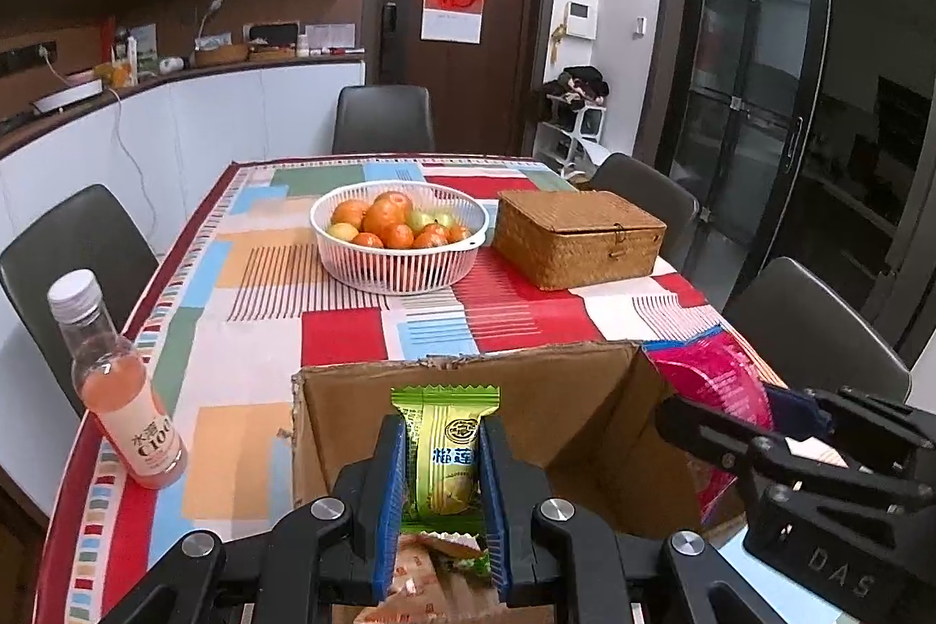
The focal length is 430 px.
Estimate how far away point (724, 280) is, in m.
1.508
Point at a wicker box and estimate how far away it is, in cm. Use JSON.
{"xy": [569, 239], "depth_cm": 55.9}
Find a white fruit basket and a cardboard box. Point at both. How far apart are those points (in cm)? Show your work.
White fruit basket: pixel (377, 270), depth ≈ 53.4 cm
Cardboard box: pixel (577, 407), depth ≈ 30.0 cm
Difference across the image ≈ 21.7 cm
Depth difference = 53.4 - 30.0 = 23.4 cm
Straight-line distance = sqrt(difference across the image^2 + depth difference^2) = sqrt(21.7^2 + 23.4^2) = 31.9 cm
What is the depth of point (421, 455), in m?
0.110
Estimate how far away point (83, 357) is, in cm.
22.4
